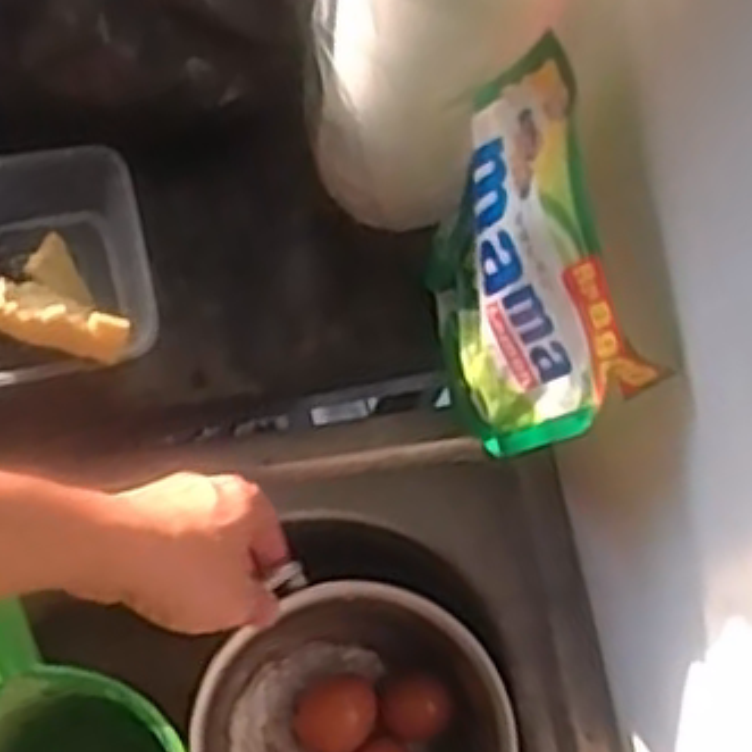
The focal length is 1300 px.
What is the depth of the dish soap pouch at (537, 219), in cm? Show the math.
Edges: (481, 91), (585, 433)
True span: about 16.5 cm
Span in pixels = sqrt((585 - 481)^2 + (433 - 91)^2) = 357 px
Distance = focal length * true span / span in pixels = 1300 * 16.5 / 357 = 60.1 cm
